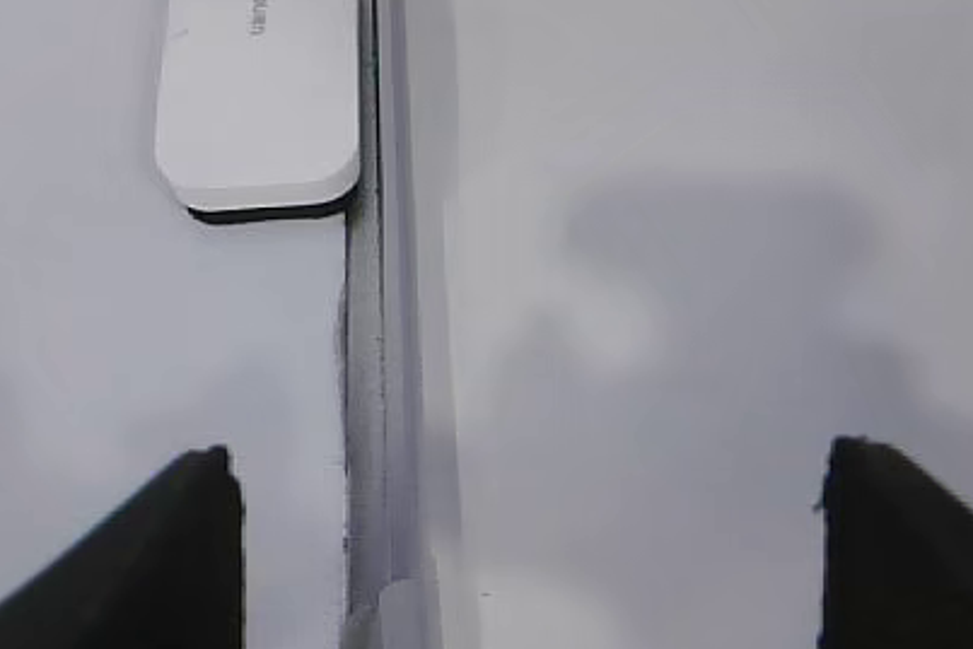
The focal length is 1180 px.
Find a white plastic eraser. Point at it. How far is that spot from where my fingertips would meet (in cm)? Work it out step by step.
Where the fingertips would meet: at (530, 520), depth ≈ 12.1 cm
White plastic eraser: at (259, 61), depth ≈ 36.9 cm
Ahead = object depth - fingertip depth = 36.9 - 12.1 = 24.8 cm
Right of the fingertips ≈ -8.7 cm
Down from the fingertips ≈ -9.1 cm
Straight-line distance = √(ahead² + right² + down²) = √(24.8² + (-8.7)² + (-9.1)²) = 27.8 cm
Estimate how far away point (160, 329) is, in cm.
35.1
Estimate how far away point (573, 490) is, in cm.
33.1
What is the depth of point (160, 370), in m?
0.34
